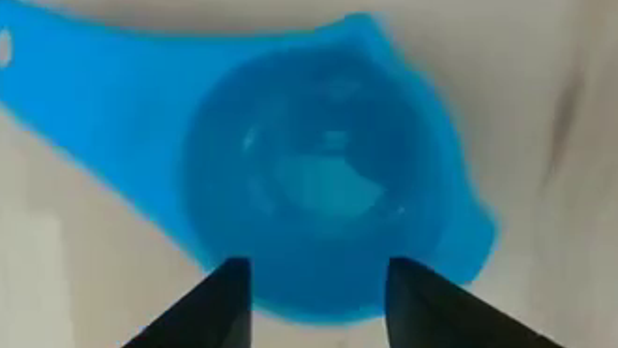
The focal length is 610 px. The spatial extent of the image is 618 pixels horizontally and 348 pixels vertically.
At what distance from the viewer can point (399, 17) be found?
0.15 m

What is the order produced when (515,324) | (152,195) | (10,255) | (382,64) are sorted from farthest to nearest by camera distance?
(10,255), (152,195), (382,64), (515,324)

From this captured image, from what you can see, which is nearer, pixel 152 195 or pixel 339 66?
pixel 339 66

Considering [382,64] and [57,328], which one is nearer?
[382,64]

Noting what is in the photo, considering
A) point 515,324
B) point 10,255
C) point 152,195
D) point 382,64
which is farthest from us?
point 10,255

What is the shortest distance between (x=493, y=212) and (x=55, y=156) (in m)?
0.13

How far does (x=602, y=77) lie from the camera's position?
147 millimetres

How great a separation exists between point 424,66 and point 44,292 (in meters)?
0.14

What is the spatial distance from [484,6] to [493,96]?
0.071 feet

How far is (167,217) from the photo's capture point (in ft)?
0.57

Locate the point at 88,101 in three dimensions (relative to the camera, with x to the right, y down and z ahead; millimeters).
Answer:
(-65, -21, 173)

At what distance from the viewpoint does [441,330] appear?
8.1 centimetres

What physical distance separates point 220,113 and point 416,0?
5.7cm

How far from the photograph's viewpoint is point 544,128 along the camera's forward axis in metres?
0.15

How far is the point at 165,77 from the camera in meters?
0.16

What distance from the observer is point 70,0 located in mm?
170

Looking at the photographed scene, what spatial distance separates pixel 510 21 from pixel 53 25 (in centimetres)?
12.5

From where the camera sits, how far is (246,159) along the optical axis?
0.16 metres

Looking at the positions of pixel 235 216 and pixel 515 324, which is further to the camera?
pixel 235 216

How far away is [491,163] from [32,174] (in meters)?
0.14

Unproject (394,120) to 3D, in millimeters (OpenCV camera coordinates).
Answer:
(21, -13, 152)

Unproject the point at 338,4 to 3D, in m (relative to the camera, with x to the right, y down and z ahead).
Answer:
(0.007, -0.043, 0.155)

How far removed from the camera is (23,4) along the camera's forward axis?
0.17m
